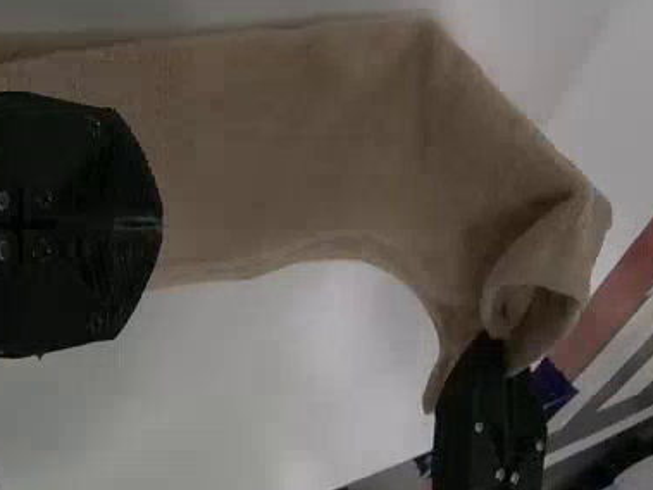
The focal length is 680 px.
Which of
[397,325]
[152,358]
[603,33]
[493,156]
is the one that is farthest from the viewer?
[397,325]

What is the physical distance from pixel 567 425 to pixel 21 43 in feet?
19.788

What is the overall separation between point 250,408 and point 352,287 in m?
0.172

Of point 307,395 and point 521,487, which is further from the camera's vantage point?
point 307,395

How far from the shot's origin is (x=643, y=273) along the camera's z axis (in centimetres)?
348.4

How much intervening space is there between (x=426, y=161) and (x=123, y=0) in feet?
0.522

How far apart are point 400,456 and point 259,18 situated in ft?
2.476

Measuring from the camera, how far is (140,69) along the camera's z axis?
0.934 ft

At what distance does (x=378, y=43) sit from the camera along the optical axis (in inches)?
12.46

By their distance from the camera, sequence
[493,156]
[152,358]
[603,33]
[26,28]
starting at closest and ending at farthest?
[26,28], [493,156], [603,33], [152,358]

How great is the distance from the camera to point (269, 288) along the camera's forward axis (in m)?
0.475

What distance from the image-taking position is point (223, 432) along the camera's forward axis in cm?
63.2

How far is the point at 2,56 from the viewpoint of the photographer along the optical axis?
0.866 ft

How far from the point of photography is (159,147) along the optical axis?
1.030ft

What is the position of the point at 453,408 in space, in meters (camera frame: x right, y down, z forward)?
(0.064, 0.082, 0.338)

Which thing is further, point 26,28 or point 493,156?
point 493,156

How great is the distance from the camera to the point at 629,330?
4240 millimetres

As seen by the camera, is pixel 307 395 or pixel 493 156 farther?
pixel 307 395

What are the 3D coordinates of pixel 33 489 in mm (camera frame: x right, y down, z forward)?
(-231, 194, 564)

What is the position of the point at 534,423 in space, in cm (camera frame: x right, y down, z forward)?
(11.1, 9.5, 35.3)

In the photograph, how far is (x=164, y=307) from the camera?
1.445 ft

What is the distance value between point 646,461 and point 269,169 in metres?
8.675

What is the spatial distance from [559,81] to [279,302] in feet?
0.804
